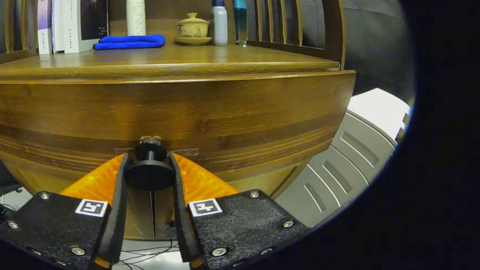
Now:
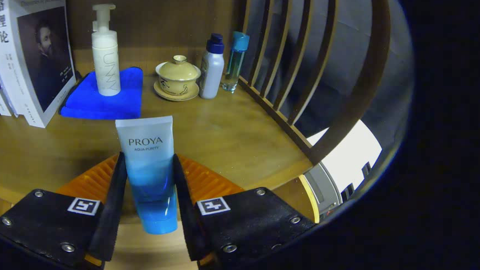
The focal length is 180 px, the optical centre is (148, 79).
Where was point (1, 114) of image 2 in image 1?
[40, 52]
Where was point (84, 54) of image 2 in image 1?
[117, 24]
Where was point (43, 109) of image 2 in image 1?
[82, 38]
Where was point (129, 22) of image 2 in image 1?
[152, 0]
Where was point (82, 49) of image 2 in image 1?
[116, 20]
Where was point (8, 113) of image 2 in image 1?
[47, 49]
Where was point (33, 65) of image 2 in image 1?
[84, 4]
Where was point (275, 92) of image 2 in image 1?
hidden
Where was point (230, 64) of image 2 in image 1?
[235, 24]
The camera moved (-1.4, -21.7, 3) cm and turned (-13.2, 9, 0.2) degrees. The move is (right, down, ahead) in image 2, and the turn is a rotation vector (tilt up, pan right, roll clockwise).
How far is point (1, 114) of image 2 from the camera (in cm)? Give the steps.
Match in image 1: (40, 52)
Lens distortion: too large to triangulate
Depth: about 24.8 cm
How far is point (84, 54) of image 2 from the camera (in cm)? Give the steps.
Match in image 1: (117, 24)
Lens distortion: too large to triangulate
Depth: about 37.8 cm
